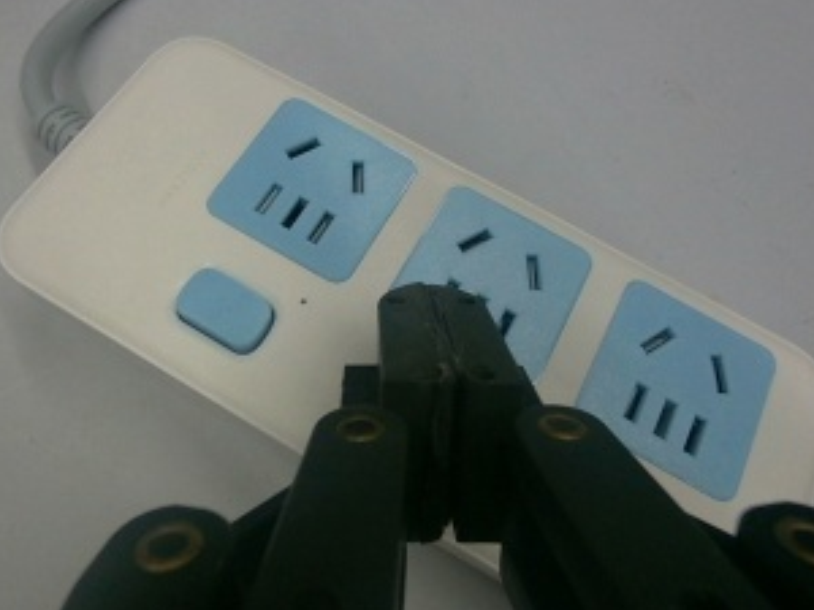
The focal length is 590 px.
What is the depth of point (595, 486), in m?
0.06
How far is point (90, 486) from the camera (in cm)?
12.9
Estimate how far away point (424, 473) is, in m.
0.08
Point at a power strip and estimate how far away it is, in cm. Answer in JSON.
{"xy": [221, 226], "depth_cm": 12.0}
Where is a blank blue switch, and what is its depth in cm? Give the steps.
Pixel: (221, 307)
Opposite edges: (186, 286), (267, 336)
Size in pixels = √((267 - 186)² + (336 - 286)²) = 95 px
Real size ≈ 1.9 cm
Distance from the camera = focal length · real size / size in pixels = 590 · 1.9 / 95 = 11.8 cm
